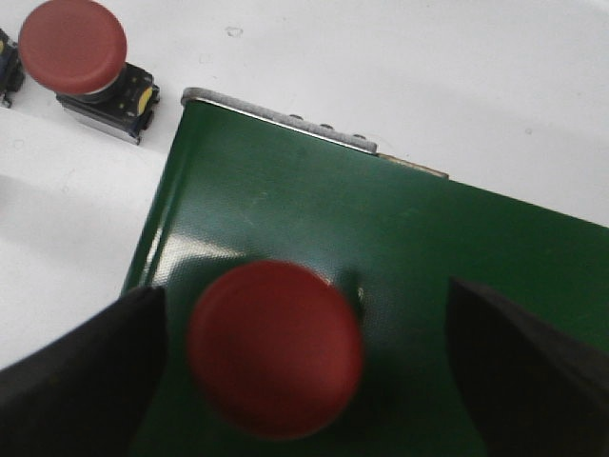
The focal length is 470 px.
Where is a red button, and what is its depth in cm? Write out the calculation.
Pixel: (273, 340)
Edges: (211, 285), (339, 413)
Size in pixels = √((339 - 211)² + (413 - 285)²) = 181 px
Physical size ≈ 5.0 cm
Depth = focal length × physical size / size in pixels = 470 × 5.0 / 181 = 13.0 cm
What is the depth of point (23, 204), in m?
0.234
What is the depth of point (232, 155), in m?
0.182
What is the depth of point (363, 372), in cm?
17.7
